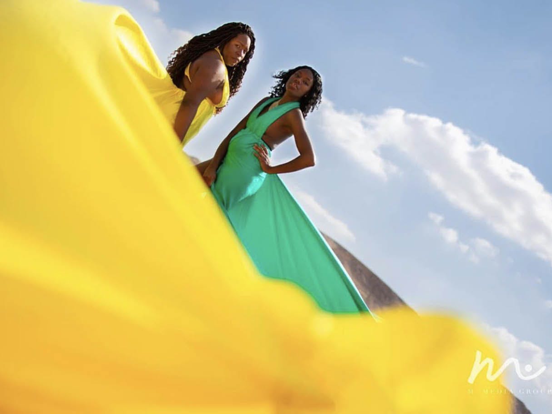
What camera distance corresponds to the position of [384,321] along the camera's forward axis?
2.77 metres

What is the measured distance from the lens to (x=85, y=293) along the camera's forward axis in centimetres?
180

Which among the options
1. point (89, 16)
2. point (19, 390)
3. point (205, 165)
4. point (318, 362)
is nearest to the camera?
point (19, 390)

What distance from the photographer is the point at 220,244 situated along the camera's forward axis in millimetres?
2005

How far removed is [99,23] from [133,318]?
138 centimetres

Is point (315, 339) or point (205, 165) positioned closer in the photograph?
point (315, 339)

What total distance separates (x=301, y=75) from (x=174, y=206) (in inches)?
104

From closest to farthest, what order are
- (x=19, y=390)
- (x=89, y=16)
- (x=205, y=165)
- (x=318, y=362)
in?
1. (x=19, y=390)
2. (x=318, y=362)
3. (x=89, y=16)
4. (x=205, y=165)

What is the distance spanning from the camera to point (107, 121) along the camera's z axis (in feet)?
6.83

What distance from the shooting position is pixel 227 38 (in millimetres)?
3676

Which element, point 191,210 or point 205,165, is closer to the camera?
point 191,210

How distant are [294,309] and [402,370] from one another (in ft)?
2.05

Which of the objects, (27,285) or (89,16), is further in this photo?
(89,16)

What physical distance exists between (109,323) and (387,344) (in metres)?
1.21

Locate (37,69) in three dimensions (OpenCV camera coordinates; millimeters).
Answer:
(-850, -489, 2152)

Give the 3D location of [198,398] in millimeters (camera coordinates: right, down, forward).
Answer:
(-238, 586, 1853)

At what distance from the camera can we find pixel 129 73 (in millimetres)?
2283

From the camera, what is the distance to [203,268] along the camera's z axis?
6.33ft

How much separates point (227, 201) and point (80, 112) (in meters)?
2.20

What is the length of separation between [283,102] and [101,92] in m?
2.36

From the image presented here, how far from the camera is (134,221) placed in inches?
76.3

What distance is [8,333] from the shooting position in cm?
175

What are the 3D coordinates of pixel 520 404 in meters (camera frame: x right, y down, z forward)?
(4.85, 3.92, 12.14)
